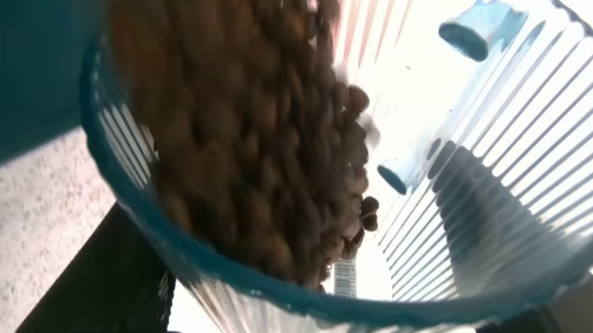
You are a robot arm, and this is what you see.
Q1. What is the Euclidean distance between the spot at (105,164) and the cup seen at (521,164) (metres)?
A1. Roughly 0.104 m in a straight line.

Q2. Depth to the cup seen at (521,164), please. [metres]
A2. Its depth is about 0.108 m.

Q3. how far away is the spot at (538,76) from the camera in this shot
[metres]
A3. It's 0.107 m away.

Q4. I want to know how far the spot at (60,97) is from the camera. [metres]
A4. The spot at (60,97) sits about 0.104 m away.

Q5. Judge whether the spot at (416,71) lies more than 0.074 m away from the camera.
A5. yep

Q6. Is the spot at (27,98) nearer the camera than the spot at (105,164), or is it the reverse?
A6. The spot at (105,164) is closest.

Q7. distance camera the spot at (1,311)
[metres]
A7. Roughly 0.273 m.

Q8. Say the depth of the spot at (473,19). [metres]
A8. Somewhere near 0.116 m.

